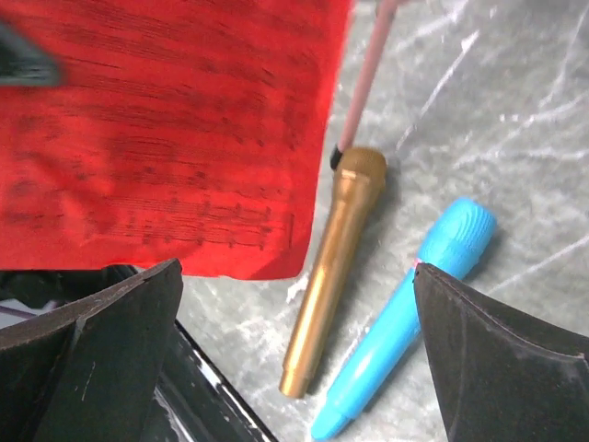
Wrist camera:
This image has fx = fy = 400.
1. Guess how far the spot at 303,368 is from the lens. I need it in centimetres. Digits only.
35.4
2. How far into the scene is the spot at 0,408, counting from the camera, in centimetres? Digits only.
6.6
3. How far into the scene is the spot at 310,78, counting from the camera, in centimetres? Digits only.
25.5
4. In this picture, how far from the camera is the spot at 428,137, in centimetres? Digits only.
38.0
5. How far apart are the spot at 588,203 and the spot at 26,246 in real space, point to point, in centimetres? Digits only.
39.4
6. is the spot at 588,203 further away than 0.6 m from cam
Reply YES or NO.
NO.
